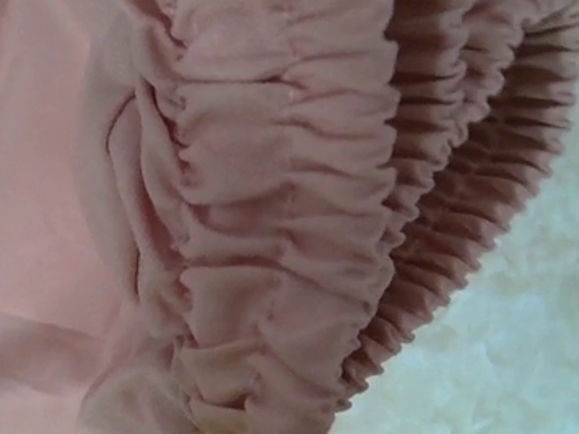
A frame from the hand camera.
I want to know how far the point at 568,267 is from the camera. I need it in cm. It's roughly 39.2 cm from the lens.
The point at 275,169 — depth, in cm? Its depth is about 7.1 cm.
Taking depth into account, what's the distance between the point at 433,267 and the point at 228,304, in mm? ~61 mm
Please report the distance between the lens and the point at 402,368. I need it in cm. Maybe 35.8 cm.
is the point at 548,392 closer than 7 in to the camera nope
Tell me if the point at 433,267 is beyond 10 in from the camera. nope
